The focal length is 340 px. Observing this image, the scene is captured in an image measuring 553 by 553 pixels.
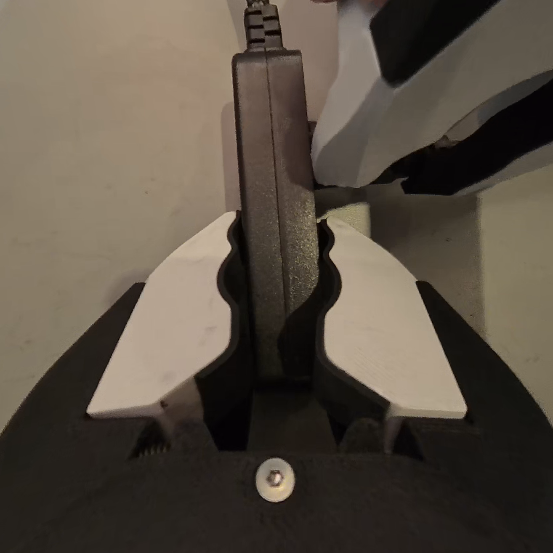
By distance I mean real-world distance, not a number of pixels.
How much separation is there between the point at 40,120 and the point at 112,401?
0.136 m

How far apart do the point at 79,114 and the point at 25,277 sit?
0.237ft

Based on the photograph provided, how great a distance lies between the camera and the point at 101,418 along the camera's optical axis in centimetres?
6.6

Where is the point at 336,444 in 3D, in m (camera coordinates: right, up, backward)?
(0.025, -0.068, -0.147)

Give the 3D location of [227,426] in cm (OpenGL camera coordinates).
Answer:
(-2.0, -6.0, -14.6)

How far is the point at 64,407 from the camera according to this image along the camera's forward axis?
67 millimetres

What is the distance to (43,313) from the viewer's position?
5.64 inches

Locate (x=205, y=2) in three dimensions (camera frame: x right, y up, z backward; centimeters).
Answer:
(-3.2, 12.5, -14.2)

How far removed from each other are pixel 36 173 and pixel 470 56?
16.1 cm

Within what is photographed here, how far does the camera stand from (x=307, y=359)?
0.109 m

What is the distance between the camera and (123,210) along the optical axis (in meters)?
0.143

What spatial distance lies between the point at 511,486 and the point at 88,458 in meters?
0.068

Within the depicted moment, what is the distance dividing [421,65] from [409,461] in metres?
0.064

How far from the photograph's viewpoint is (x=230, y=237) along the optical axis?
0.371 feet

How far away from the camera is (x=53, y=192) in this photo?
142mm

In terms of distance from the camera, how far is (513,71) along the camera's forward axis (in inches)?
2.21

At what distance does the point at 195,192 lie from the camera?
144 mm
